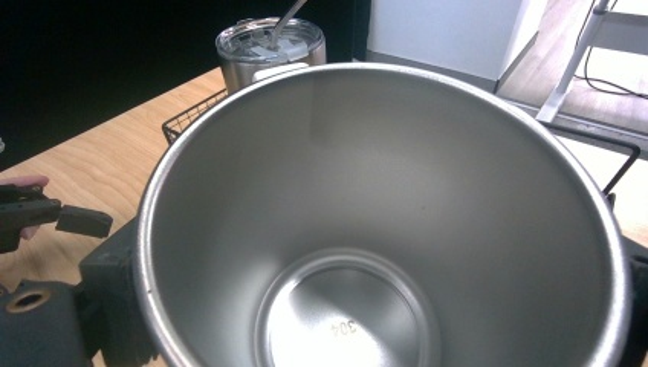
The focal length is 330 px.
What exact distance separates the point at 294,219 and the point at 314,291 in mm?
26

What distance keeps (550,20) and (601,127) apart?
4.550 feet

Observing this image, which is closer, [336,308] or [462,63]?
[336,308]

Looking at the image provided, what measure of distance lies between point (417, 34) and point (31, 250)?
6.166 ft

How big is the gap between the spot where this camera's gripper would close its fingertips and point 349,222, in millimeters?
11

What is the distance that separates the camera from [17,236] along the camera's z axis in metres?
0.263

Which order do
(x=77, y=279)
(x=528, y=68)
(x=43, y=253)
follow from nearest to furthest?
(x=77, y=279) < (x=43, y=253) < (x=528, y=68)

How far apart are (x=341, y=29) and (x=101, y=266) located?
1.701 m

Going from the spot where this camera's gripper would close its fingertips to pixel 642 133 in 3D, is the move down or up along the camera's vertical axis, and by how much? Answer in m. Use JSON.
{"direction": "up", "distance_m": 0.218}

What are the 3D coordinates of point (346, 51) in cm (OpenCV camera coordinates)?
(11.4, -66.4, 167.0)

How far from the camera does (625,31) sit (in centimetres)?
137.3

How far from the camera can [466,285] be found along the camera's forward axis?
0.319 ft

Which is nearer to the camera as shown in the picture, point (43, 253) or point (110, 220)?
point (110, 220)

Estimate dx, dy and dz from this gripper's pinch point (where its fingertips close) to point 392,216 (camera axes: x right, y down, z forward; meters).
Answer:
(0.015, 0.005, 0.001)

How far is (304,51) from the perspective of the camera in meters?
0.251

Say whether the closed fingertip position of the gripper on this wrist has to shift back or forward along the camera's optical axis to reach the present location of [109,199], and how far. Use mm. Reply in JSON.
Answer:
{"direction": "forward", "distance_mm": 269}

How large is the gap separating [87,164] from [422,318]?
0.479 meters

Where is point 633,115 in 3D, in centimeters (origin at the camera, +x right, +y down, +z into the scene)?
(142.7, -31.1, 152.0)

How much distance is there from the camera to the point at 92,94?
0.868 metres

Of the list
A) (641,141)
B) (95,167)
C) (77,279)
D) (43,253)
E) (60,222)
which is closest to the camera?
(60,222)

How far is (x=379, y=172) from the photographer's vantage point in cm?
10.9

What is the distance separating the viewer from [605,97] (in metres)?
1.642

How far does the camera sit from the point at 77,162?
438mm

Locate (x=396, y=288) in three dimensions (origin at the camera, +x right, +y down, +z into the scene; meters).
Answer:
(0.025, 0.037, 0.115)

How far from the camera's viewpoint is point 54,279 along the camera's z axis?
12.01 inches

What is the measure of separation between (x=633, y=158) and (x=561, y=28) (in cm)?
274.8

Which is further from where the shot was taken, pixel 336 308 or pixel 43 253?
pixel 43 253
